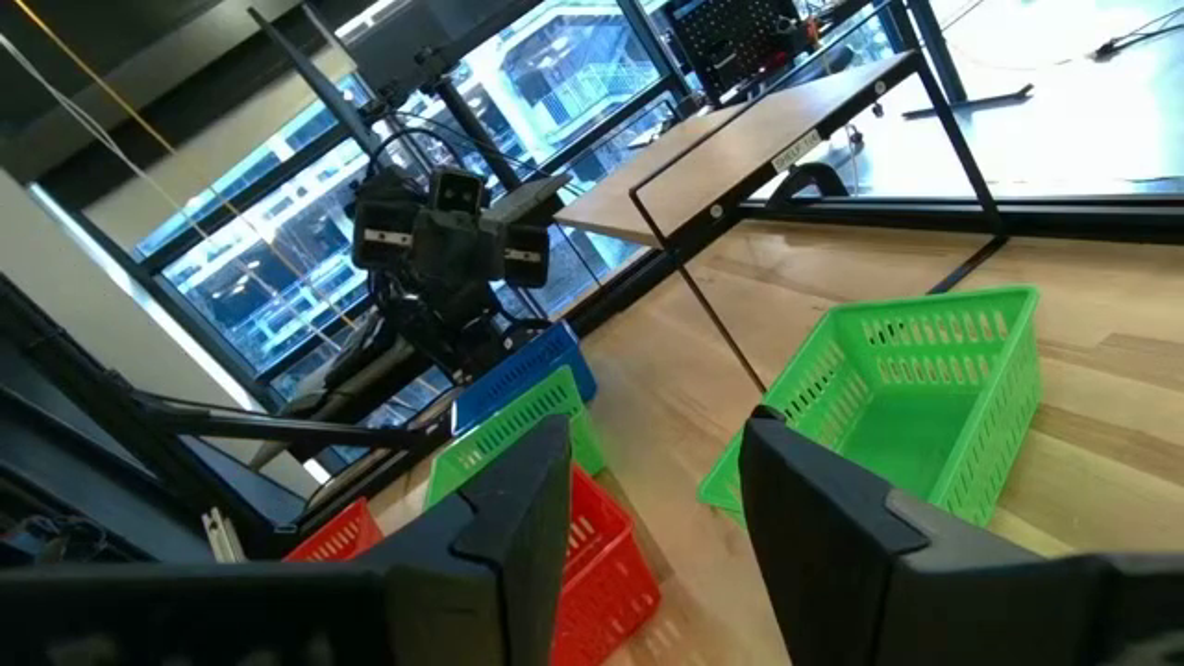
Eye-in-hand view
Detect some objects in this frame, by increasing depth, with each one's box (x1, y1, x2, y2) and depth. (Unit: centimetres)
red plastic basket: [551, 468, 660, 666]; 30.8 cm
green plastic basket: [699, 287, 1042, 525]; 33.1 cm
green plastic basket: [427, 366, 605, 507]; 55.7 cm
red plastic basket: [283, 498, 383, 562]; 58.3 cm

